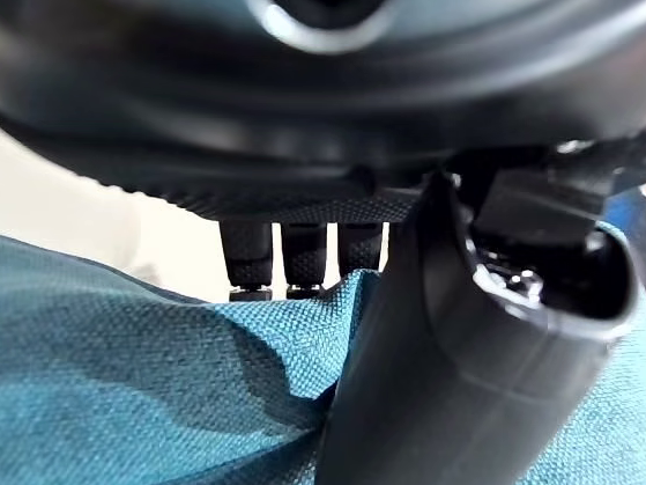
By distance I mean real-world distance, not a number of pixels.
Straight-line distance, the spot at pixel column 460, row 75 to the spot at pixel column 160, row 12: 4.4 centimetres.
Measured from the camera, the spot at pixel column 160, row 12 is 5.3 centimetres away.
The scene depth at the spot at pixel column 356, row 181 is 7.3 centimetres.
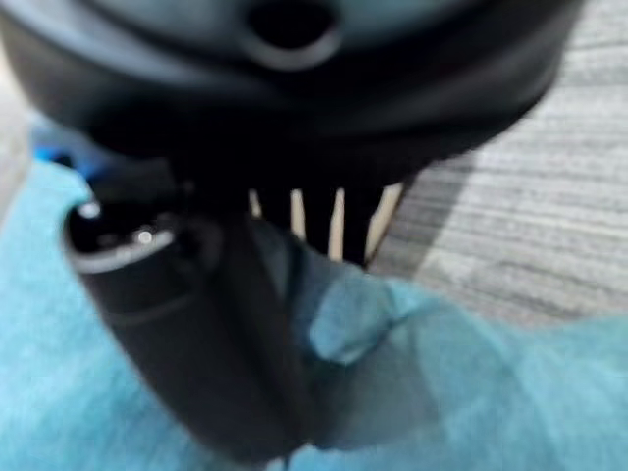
Straight-line distance, the spot at pixel column 563, row 410 to the spot at pixel column 427, row 430: 4.1 centimetres.
Measured from the camera, the spot at pixel column 214, row 388 is 6.8 centimetres away.
The scene depth at the spot at pixel column 180, row 439 is 7.5 centimetres.
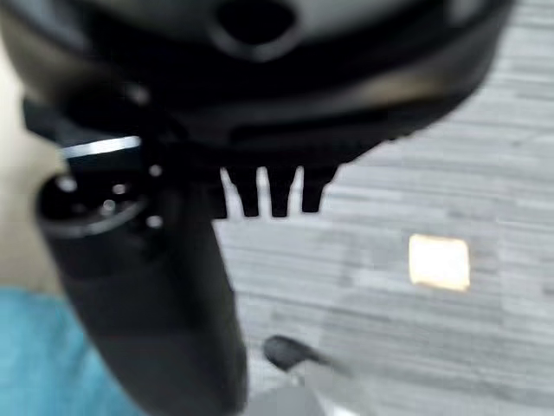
Straight-line distance, the spot at pixel column 361, row 333 to the spot at pixel column 538, row 213: 48.4 centimetres.
Measured from the camera, the spot at pixel column 124, row 201 is 6.1 centimetres away.
The scene depth at the spot at pixel column 486, row 267 is 57.4 centimetres.
